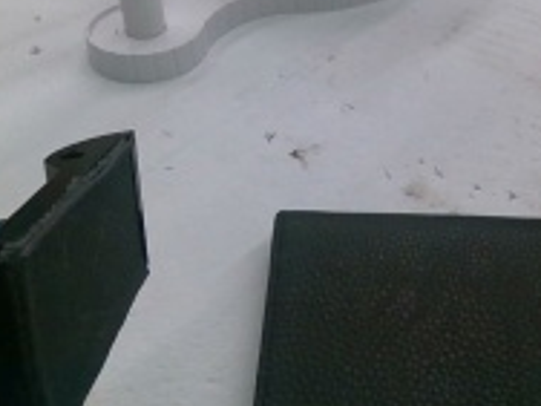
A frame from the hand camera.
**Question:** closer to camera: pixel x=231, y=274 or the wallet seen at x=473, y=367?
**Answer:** wallet seen at x=473, y=367

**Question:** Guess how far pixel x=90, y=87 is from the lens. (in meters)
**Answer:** 0.300

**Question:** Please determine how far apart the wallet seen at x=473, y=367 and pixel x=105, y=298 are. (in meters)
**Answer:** 0.120

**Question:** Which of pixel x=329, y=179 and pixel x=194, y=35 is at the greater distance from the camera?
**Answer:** pixel x=194, y=35

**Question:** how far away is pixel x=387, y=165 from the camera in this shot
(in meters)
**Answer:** 0.256

